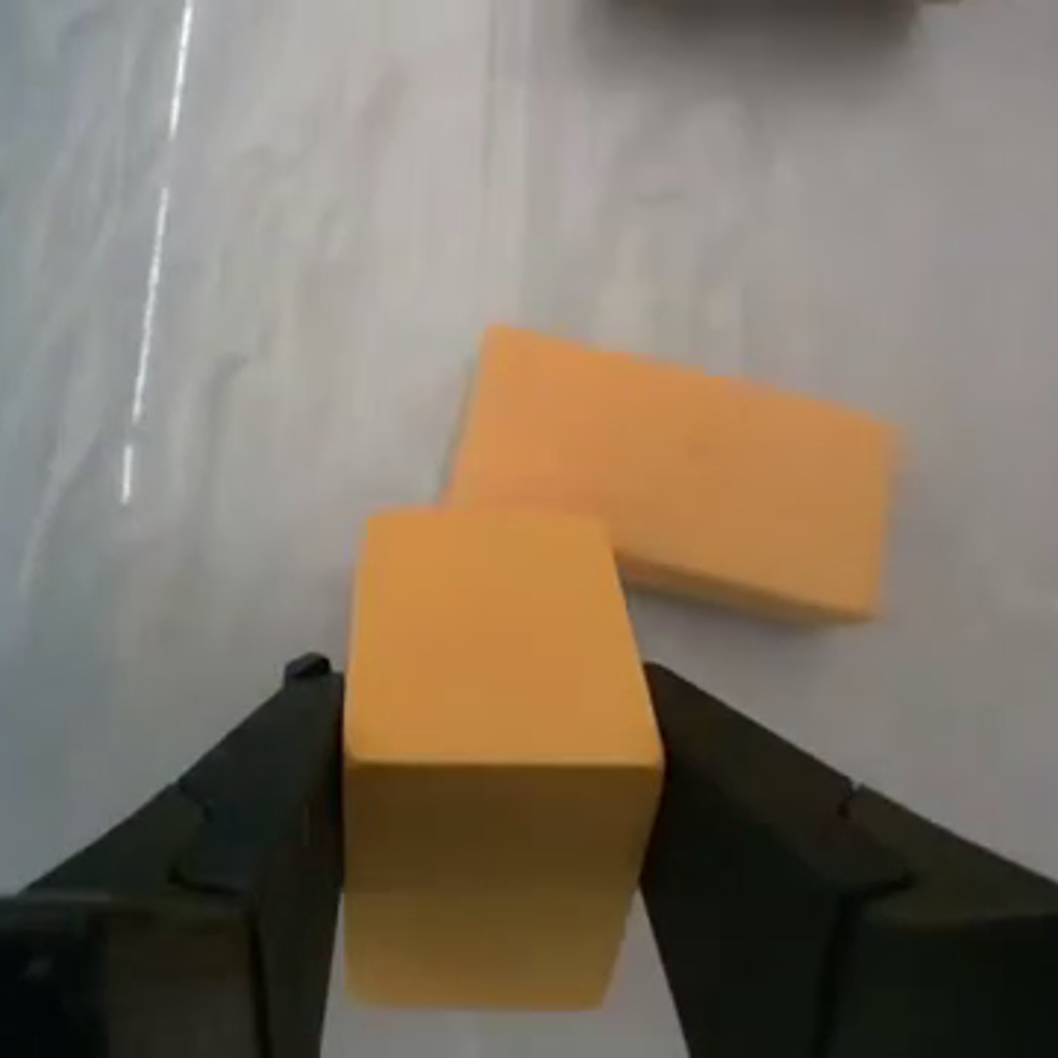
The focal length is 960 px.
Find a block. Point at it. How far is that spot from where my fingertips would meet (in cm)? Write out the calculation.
Where the fingertips would meet: at (487, 704), depth ≈ 11.0 cm
Block: at (504, 762), depth ≈ 8.8 cm
Forward = object depth - fingertip depth = 8.8 - 11.0 = -2.2 cm
Right of the fingertips ≈ 0.0 cm
Down from the fingertips ≈ 0.2 cm
Straight-line distance = √(forward² + right² + down²) = √((-2.2)² + 0.0² + 0.2²) = 2.2 cm
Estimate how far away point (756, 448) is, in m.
0.14
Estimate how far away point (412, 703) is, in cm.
9.3
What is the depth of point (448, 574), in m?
0.11
